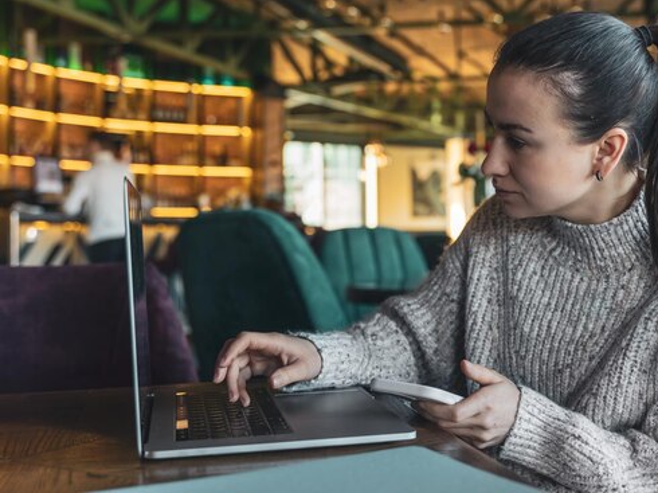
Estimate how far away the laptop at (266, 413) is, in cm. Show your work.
Opposite edges: (123, 182), (415, 437)
Physical size ~ 39.4 cm
Size in the image = sqrt((415 - 123)**2 + (437 - 182)**2) = 388 px
Focal length ~ 970 px
Depth = focal length * physical size / size in the image = 970 * 39.4 / 388 = 98.5 cm
